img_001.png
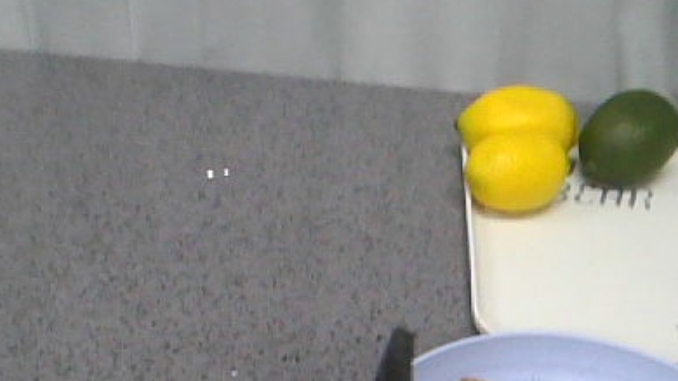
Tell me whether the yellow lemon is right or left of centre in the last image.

right

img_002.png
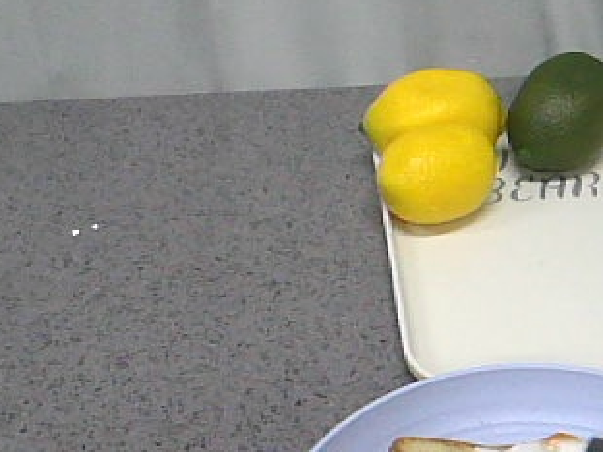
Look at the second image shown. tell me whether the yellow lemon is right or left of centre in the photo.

right

